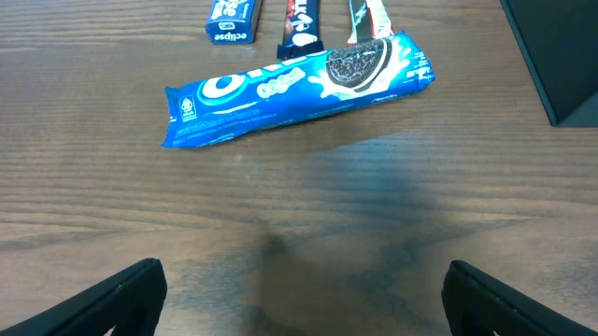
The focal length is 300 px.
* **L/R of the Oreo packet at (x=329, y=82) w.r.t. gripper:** right
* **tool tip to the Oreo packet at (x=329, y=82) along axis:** 12.7 cm
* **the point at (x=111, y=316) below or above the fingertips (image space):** below
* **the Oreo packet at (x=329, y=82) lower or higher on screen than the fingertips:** higher
